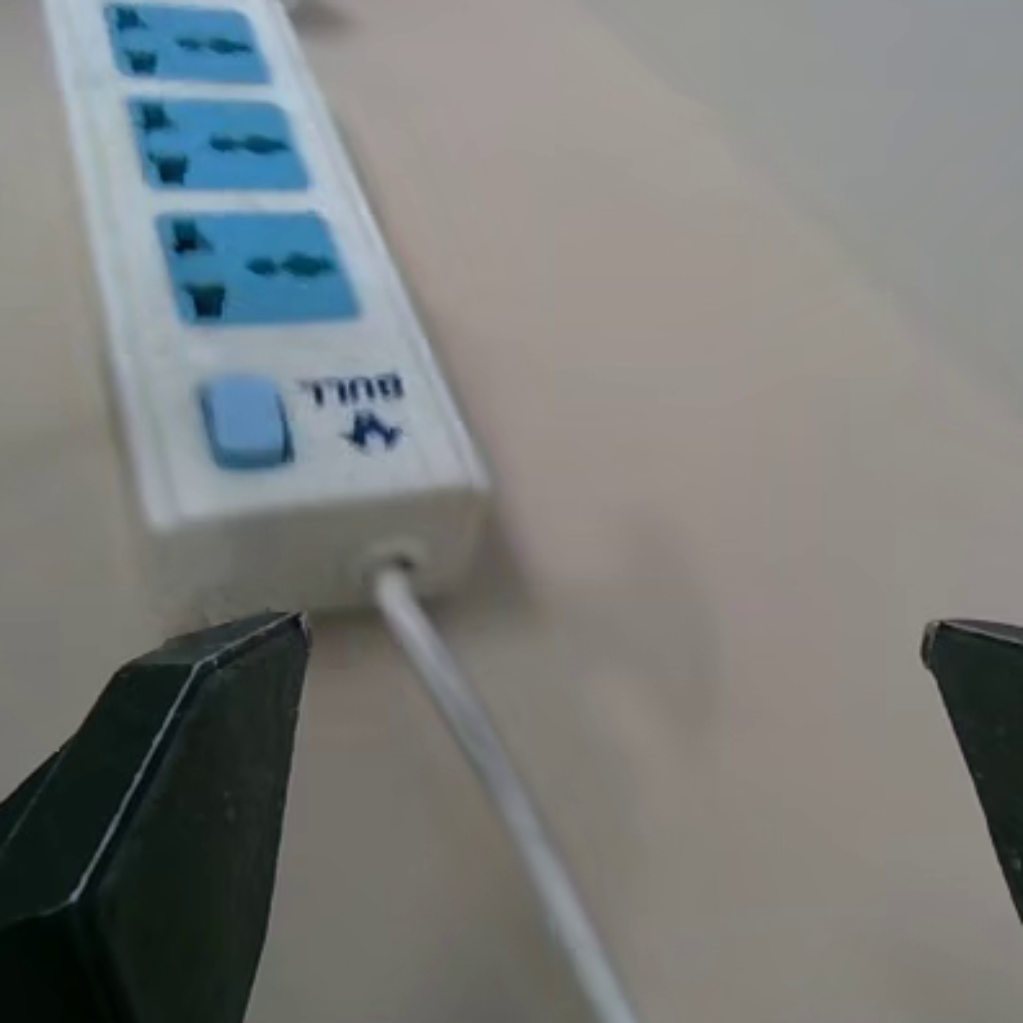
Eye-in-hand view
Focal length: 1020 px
Query: The blue switch seen at <241, 409> or the power strip seen at <300, 448>, which one is longer in real life?
Result: The power strip
Query: Which 3D move takes the power strip seen at <300, 448> to the blue switch seen at <241, 409>, stated as camera left/right, up/down and forward/back distances?
Result: Left: 0.010 meters, up: 0.007 meters, back: 0.003 meters
